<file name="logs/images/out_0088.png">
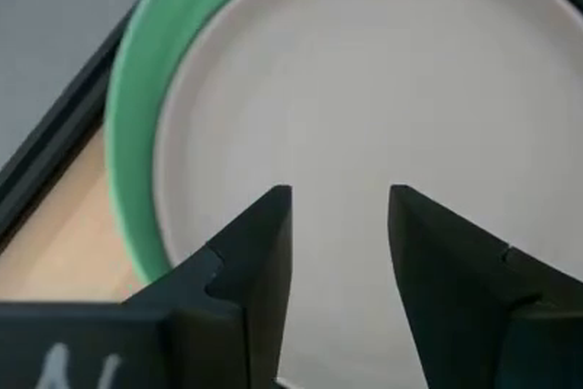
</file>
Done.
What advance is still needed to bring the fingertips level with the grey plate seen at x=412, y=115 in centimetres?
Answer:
9.3 cm
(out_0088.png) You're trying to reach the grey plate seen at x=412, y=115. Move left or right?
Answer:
Right
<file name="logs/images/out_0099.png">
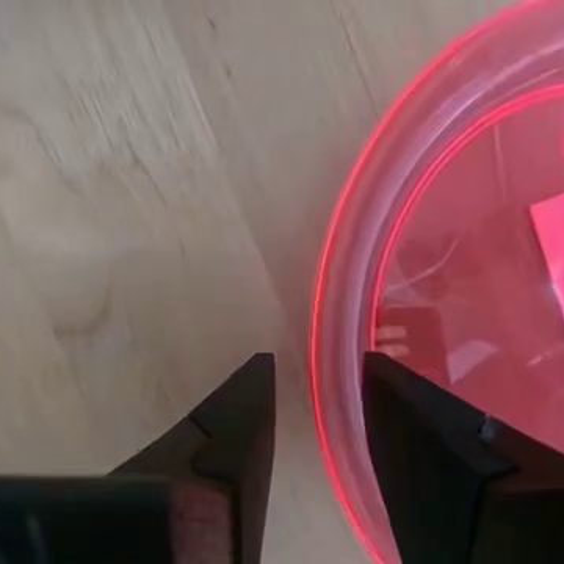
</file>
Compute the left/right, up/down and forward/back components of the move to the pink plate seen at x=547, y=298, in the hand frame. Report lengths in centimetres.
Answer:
Right 5.8 cm, up 1.0 cm, forward 1.8 cm
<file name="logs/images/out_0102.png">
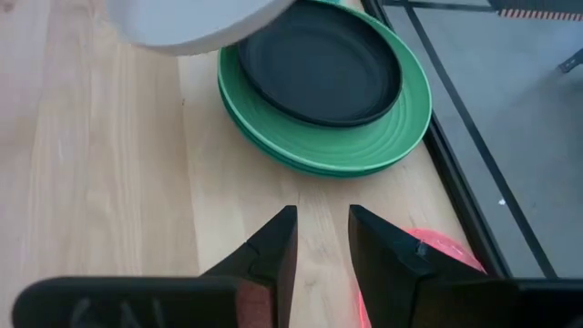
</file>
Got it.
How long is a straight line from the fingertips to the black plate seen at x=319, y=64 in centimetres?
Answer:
28.6 cm
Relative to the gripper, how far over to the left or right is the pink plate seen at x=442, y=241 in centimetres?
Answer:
Right 16.0 cm
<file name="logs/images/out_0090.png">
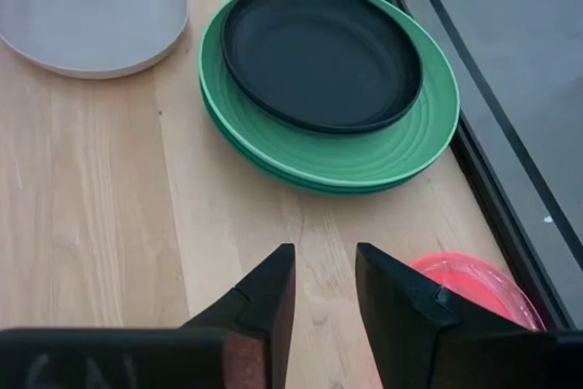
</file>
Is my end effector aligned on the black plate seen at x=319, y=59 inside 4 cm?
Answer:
No
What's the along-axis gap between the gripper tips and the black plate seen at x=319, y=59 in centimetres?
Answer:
27.9 cm
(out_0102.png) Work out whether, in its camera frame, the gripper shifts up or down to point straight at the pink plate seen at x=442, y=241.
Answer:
Down
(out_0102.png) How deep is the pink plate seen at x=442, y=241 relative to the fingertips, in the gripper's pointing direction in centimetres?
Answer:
18.5 cm
